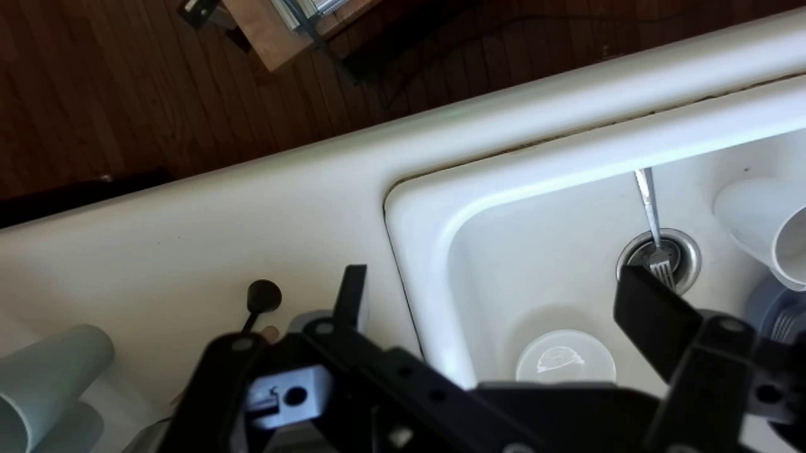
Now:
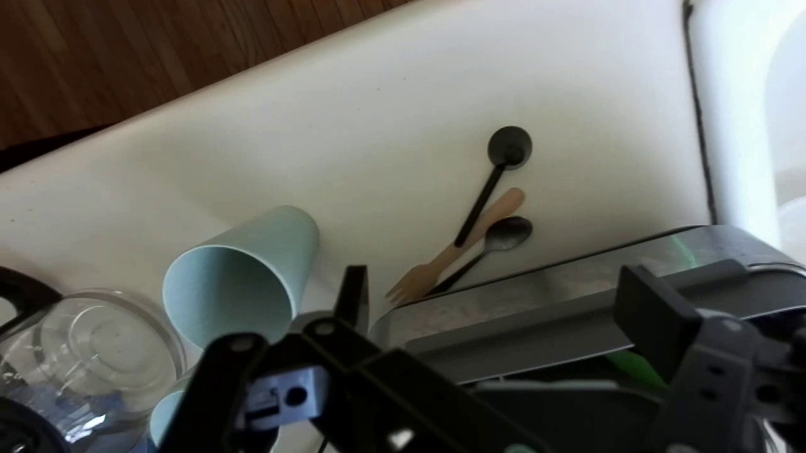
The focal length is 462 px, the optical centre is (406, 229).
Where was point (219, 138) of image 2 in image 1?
[31, 267]
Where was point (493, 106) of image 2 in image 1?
[249, 264]
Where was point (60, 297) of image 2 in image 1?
out of view
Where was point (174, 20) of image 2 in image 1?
[109, 91]
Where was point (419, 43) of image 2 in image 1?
[189, 214]
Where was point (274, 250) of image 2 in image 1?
[26, 383]
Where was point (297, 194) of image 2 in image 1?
[96, 316]
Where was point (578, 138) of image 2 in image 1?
[317, 293]
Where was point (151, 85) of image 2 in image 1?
[82, 146]
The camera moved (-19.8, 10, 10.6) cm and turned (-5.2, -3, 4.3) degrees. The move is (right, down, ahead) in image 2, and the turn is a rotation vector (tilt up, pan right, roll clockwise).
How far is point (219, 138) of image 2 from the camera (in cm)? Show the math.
Match in image 1: (31, 267)
Lens distortion: small
Corrected for the turn = (31, 267) rotated by (5.2, 3, -4.3) degrees = (74, 250)
Parallax in x = 74 − 219 = -145 px
Pixels from centre = 74 − 406 = -332 px
Depth = (focal length × move right − pixels from centre × move ahead) / parallax = (462 × (-19.8) − (-332) × 10.6) / (-145) = (-9147.6 − (-3519.2)) / (-145) = -5628.4 / (-145) = 38.8 cm
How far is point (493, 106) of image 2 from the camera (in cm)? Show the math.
Match in image 1: (249, 264)
Lens distortion: small
Corrected for the turn = (249, 264) rotated by (5.2, 3, -4.3) degrees = (277, 232)
Parallax in x = 277 − 493 = -216 px
Pixels from centre = 277 − 406 = -129 px
Depth = (focal length × move right − pixels from centre × move ahead) / parallax = (462 × (-19.8) − (-129) × 10.6) / (-216) = (-9147.6 − (-1367.4)) / (-216) = -7780.2 / (-216) = 36.0 cm
